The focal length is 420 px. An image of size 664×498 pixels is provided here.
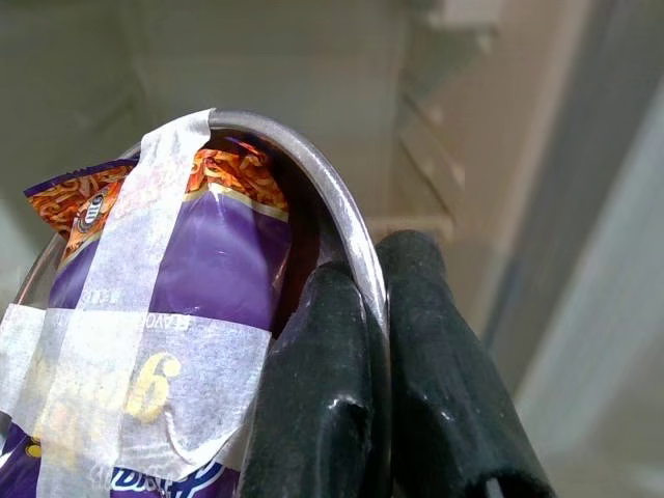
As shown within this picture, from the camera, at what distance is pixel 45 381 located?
11.5 centimetres

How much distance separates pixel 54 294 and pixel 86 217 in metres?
0.026

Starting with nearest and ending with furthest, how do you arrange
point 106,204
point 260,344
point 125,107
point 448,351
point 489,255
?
point 448,351, point 260,344, point 106,204, point 489,255, point 125,107

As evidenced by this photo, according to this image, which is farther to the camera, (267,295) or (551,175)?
(551,175)

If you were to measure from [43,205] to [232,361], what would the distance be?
9.7cm

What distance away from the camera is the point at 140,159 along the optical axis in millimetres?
131

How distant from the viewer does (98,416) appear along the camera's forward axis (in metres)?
0.100

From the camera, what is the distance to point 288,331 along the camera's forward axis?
0.075 m

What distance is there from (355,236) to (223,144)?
0.195ft

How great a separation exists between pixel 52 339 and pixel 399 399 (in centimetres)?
10.6

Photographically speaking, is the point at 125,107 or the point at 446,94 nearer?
the point at 446,94

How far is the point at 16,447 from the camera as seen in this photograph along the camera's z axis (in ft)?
0.390

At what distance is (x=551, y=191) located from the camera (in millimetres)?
245

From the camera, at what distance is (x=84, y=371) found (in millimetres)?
107

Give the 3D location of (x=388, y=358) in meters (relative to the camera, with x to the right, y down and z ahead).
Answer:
(0.009, 0.019, 0.069)

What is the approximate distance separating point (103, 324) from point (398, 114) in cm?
50.6

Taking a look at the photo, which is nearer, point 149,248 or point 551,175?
point 149,248

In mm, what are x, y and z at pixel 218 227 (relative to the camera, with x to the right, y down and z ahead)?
(-30, -4, 109)

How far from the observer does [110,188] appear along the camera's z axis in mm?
132

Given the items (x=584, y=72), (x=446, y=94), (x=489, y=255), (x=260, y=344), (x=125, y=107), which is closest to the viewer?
(x=260, y=344)

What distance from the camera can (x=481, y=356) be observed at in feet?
0.210

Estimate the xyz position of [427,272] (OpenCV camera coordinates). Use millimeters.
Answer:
(18, 5, 79)

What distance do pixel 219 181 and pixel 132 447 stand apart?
0.068 meters
